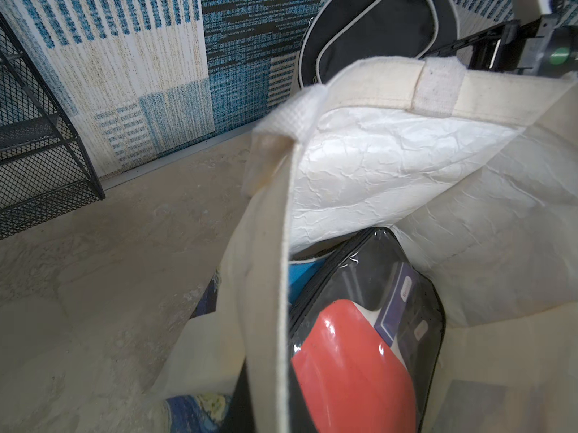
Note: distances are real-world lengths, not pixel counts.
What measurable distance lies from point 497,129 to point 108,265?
442 millimetres

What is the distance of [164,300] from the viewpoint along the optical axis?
31.5 centimetres

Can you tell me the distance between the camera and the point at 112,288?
1.013 ft

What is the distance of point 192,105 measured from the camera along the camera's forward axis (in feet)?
1.43

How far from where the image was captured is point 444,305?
31.2 cm

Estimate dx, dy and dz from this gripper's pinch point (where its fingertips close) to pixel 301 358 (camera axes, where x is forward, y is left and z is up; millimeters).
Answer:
(123, -18, -69)

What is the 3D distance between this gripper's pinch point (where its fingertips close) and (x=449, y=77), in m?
0.17

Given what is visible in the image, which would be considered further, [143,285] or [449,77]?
[143,285]

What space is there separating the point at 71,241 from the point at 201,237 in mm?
184

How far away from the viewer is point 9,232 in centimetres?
31.4

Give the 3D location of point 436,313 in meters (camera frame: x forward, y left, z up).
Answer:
(0.314, -0.177, -0.109)

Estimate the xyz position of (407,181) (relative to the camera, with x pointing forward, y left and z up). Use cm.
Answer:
(20.8, -9.6, 2.8)

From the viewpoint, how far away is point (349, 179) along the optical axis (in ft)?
0.61

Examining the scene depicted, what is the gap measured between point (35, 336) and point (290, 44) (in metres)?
0.60

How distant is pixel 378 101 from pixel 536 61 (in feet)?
0.79

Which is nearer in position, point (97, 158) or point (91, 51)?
point (91, 51)

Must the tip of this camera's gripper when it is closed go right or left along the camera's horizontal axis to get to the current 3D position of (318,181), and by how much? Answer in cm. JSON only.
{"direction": "right", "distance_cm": 2.9}

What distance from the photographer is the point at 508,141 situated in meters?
0.20

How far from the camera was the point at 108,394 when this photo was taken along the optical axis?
0.26m

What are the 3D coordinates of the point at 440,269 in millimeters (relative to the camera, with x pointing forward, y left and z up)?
(302, -175, -57)

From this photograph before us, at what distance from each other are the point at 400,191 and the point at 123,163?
1.473 feet

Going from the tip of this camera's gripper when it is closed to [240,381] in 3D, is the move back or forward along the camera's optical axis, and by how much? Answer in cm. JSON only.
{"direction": "back", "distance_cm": 2.1}

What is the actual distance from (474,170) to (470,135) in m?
0.05

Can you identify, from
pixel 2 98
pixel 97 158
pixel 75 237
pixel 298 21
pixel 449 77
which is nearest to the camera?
pixel 449 77

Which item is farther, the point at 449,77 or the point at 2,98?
the point at 2,98

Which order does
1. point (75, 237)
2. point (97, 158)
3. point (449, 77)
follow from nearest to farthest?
point (449, 77), point (75, 237), point (97, 158)

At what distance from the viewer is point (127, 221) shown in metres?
0.36
